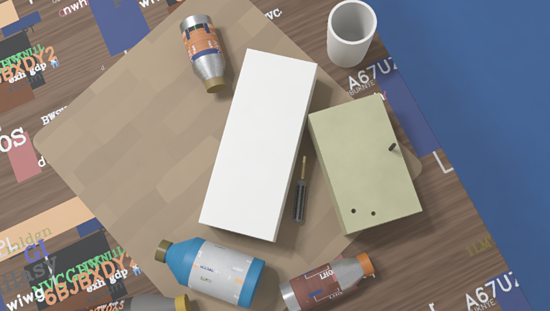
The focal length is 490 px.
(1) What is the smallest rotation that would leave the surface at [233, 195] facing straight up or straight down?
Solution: 0 deg
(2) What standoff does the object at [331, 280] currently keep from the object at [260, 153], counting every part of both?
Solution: 5.5 cm
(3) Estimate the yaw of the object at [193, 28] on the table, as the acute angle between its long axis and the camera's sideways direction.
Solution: 72 deg
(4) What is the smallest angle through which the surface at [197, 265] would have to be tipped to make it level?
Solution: 1 deg
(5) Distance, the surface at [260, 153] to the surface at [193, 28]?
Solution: 21.6 cm
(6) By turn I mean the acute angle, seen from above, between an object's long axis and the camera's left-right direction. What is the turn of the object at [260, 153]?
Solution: 76 deg
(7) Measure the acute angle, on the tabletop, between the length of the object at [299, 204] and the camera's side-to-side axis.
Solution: 83 deg
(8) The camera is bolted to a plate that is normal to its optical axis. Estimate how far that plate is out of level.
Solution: 12 deg
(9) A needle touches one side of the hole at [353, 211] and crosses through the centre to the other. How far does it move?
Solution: 0.6 cm
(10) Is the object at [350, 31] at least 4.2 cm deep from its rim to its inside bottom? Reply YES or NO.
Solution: YES
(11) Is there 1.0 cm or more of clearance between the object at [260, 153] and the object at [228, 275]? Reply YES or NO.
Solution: YES
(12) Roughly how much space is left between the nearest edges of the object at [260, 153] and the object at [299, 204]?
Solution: 0.8 cm
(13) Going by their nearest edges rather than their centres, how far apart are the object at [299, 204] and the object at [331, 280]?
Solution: 6.6 cm
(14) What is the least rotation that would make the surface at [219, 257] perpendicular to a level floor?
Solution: 55 deg
